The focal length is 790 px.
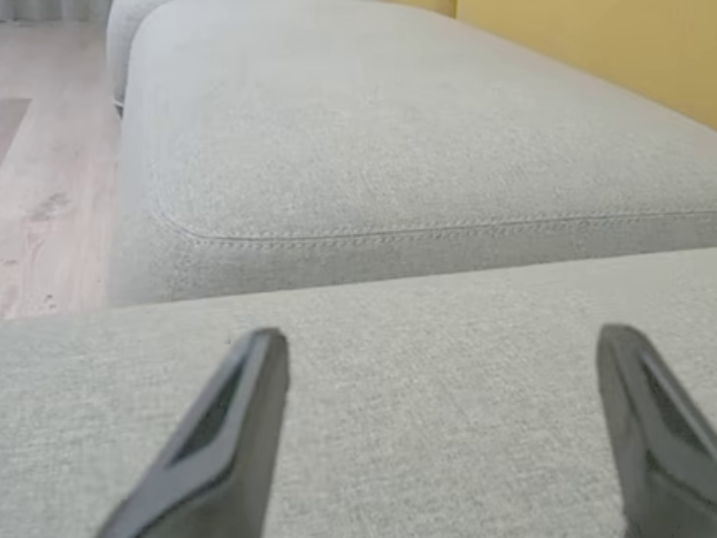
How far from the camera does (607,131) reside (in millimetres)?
651

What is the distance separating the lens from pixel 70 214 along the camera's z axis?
4.689ft

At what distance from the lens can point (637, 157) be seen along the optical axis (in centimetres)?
61.2

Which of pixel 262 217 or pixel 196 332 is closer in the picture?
pixel 196 332

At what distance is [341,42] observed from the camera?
93.9 cm

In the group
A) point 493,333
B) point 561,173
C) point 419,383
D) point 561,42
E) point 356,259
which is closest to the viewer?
point 419,383

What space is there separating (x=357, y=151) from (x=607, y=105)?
0.302 m

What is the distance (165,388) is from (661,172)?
1.517ft

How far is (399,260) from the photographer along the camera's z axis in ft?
1.686

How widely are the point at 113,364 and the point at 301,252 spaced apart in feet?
0.786

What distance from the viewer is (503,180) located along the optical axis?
0.564 meters

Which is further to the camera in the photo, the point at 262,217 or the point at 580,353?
the point at 262,217

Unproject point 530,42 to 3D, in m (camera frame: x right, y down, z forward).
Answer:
(0.275, -0.361, 1.248)

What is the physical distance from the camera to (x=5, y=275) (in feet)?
3.962

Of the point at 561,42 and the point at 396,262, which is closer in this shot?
the point at 396,262

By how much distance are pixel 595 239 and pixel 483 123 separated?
150mm

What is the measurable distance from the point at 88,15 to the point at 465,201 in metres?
3.169

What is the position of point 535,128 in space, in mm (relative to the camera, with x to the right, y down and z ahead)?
(145, -115, 638)

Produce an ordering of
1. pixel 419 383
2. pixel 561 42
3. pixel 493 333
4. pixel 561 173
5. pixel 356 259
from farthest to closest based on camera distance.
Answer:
pixel 561 42
pixel 561 173
pixel 356 259
pixel 493 333
pixel 419 383

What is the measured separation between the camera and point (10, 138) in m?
1.831

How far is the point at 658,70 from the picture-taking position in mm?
919

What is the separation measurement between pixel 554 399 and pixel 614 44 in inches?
34.38

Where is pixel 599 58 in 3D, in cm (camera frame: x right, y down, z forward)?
(32.4, -28.2, 104.0)
